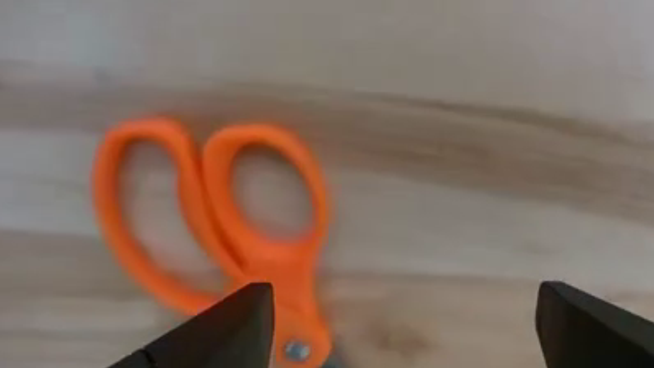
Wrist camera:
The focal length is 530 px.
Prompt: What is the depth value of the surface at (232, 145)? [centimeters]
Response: ~12.9 cm

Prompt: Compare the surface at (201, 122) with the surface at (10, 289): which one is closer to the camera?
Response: The surface at (201, 122)

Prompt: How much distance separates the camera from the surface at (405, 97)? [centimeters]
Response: ~12.4 cm

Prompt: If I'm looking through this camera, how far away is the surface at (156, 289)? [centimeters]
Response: ~14.5 cm

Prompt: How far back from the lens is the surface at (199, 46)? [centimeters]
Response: ~12.5 cm

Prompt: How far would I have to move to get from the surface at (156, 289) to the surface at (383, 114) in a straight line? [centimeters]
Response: ~7.7 cm

